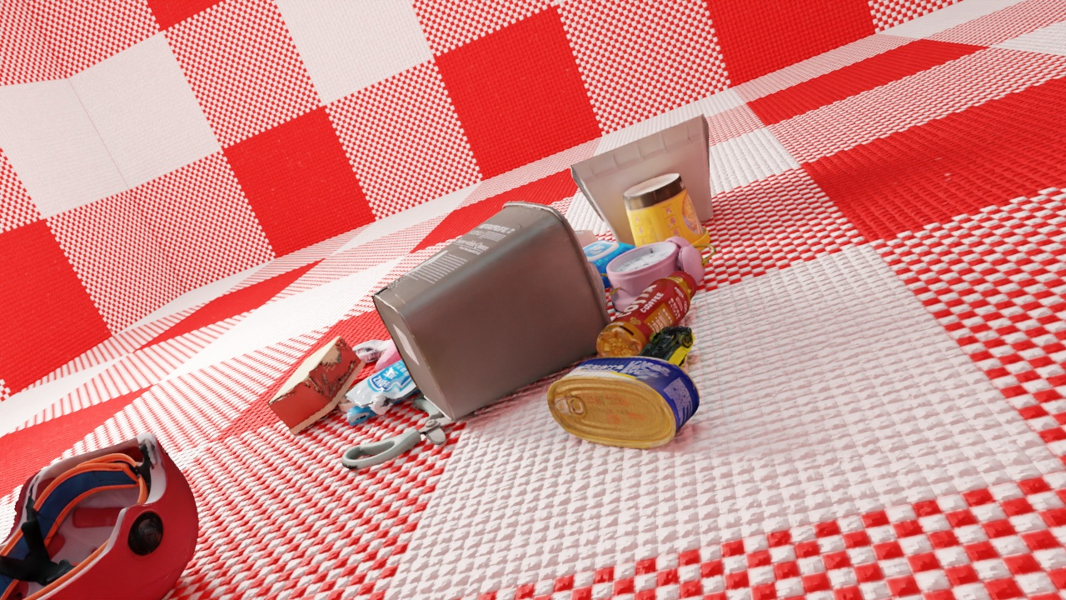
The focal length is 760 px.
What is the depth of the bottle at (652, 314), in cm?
90.0
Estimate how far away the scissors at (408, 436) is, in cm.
92.2
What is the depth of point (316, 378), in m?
1.103
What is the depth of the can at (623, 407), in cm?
71.2
